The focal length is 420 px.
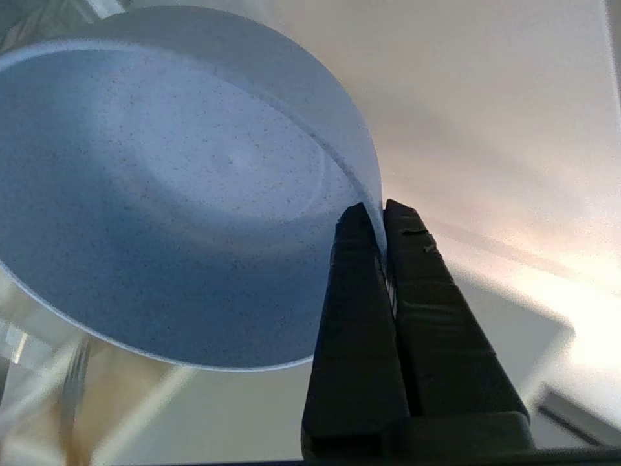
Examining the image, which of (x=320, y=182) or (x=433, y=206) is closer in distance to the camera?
(x=320, y=182)

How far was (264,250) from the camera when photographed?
0.167m

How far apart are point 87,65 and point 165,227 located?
0.064 meters

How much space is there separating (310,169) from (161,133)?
5.0 centimetres

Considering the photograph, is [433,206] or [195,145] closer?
[195,145]

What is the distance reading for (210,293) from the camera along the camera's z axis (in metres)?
0.164

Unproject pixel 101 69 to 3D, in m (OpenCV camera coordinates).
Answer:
(-0.056, -0.044, 0.118)

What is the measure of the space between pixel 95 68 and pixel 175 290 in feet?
0.264

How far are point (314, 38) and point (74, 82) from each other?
232mm

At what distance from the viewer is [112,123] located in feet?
0.439

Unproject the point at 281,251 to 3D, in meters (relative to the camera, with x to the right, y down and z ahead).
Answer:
(-0.011, 0.007, 0.165)

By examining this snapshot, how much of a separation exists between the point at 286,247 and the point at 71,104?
8.2 cm

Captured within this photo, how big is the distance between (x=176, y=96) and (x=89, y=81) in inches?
0.89

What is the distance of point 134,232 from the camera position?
0.530 ft

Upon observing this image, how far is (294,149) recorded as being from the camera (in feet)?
0.464

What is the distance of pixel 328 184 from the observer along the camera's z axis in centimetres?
14.8

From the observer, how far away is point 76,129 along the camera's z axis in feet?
0.422

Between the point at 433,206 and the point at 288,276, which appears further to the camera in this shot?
the point at 433,206

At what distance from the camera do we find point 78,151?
0.134 meters

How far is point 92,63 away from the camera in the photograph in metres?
0.115

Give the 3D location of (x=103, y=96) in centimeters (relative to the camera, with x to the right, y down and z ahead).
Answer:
(-5.9, -3.9, 12.5)
